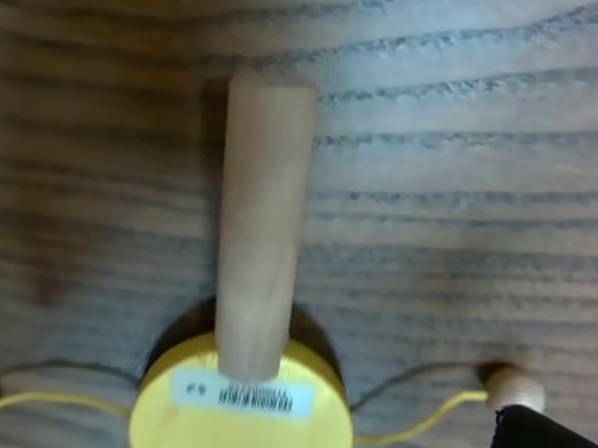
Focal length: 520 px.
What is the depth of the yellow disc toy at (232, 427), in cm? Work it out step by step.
Real size ~ 4.9 cm
Opposite edges: (129, 418), (353, 438)
Apparent size = sqrt((353 - 129)**2 + (438 - 418)**2) = 225 px
Distance = focal length * real size / apparent size = 520 * 4.9 / 225 = 11.3 cm
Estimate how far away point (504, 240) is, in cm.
10.7
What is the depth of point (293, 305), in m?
0.114
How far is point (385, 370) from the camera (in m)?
0.119
